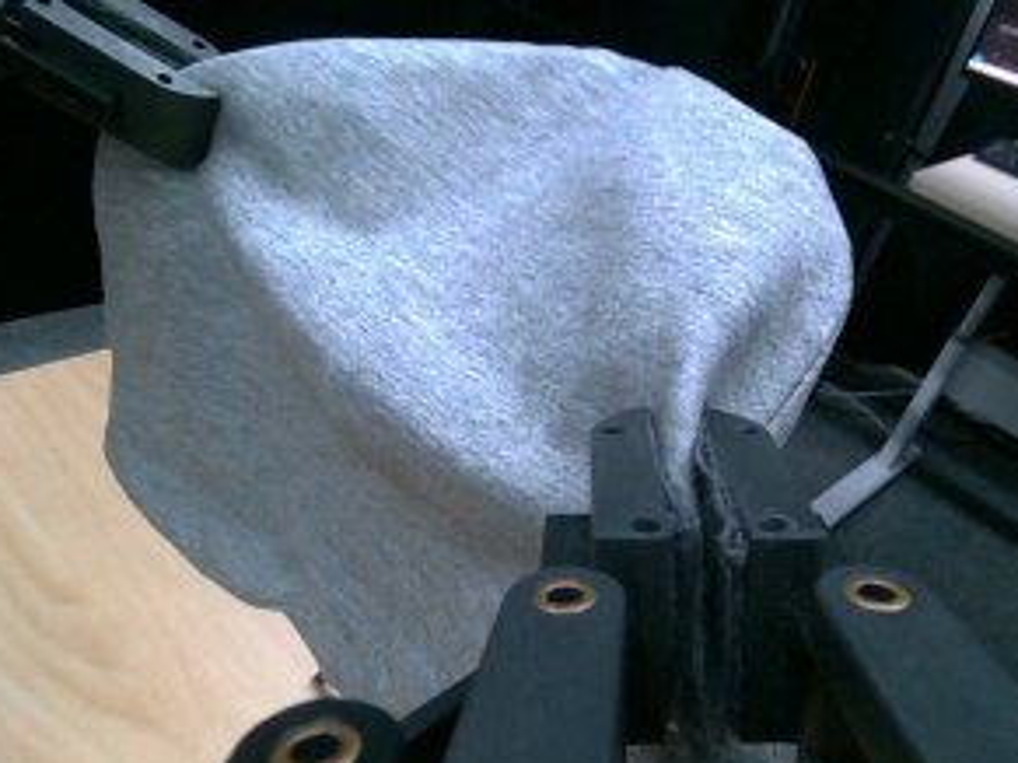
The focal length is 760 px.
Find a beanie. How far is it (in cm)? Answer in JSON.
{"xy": [463, 299], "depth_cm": 16.9}
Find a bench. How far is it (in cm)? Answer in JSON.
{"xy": [26, 579], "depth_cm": 42.3}
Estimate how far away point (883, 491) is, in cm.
170.1
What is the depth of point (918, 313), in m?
1.987
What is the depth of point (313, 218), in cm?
18.2
